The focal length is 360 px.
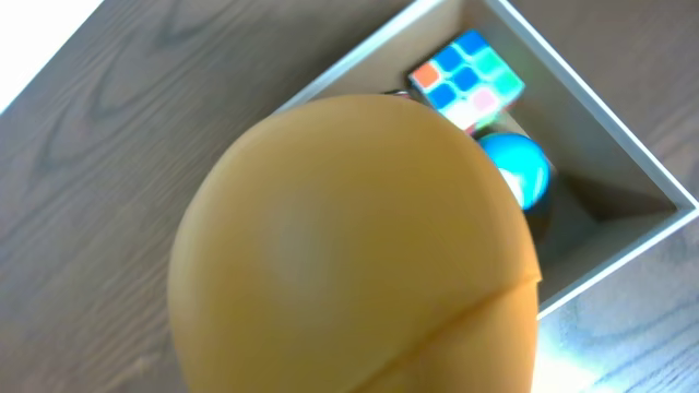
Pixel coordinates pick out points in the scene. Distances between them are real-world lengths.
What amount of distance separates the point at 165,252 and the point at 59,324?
14.2cm

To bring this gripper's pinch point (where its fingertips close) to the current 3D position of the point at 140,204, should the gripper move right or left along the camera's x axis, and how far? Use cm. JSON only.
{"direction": "left", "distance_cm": 21.4}

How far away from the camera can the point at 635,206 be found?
8.41 inches

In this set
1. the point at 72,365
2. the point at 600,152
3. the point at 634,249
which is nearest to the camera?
the point at 634,249

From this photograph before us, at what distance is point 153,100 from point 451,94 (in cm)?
30.5

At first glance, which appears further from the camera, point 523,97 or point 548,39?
point 548,39

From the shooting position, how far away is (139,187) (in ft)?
1.18

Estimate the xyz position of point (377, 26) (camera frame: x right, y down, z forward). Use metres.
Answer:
(0.023, -0.158, 0.329)

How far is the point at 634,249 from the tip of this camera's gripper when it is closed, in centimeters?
17.4

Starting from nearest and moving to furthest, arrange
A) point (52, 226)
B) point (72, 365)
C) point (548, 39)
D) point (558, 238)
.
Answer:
point (558, 238) < point (548, 39) < point (72, 365) < point (52, 226)

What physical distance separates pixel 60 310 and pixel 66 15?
317mm

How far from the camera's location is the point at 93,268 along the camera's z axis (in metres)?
0.36

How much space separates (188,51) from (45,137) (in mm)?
194

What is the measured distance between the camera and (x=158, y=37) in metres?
0.38

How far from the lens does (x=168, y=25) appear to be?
0.38 meters

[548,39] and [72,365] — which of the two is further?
[72,365]

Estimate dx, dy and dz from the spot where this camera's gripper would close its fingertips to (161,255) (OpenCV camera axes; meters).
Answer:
(-0.187, 0.024, 0.251)

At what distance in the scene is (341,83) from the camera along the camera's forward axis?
23.6 centimetres

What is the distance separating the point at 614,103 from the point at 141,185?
0.44m

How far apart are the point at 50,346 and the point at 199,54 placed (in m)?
0.34

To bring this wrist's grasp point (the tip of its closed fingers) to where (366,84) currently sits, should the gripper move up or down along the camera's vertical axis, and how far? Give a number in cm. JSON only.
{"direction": "up", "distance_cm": 11.5}

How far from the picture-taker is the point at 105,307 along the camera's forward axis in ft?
1.16

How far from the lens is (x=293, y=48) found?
13.52 inches

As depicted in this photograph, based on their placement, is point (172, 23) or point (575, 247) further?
point (172, 23)

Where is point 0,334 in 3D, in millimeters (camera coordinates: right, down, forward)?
(-374, 146, 375)

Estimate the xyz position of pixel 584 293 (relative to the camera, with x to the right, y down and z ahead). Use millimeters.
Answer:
(177, 73, 268)

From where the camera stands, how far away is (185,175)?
0.35 m
